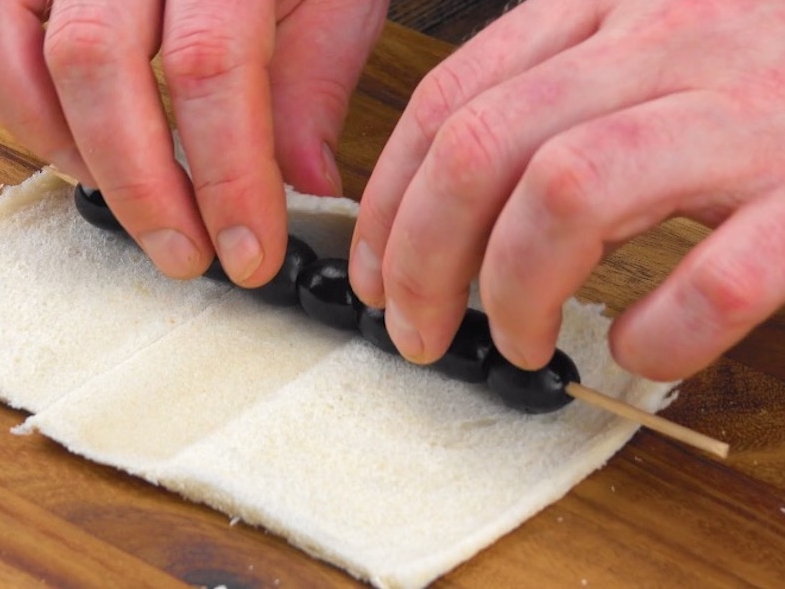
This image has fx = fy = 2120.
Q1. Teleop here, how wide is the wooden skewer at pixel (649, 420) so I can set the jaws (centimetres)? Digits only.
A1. 0.3

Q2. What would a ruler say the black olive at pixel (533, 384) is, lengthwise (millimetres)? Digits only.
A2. 22

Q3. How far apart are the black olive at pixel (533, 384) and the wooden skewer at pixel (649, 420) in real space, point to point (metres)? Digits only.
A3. 0.028

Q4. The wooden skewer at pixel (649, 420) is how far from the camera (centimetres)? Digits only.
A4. 49.0

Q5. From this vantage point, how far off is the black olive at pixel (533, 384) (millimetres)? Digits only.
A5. 499

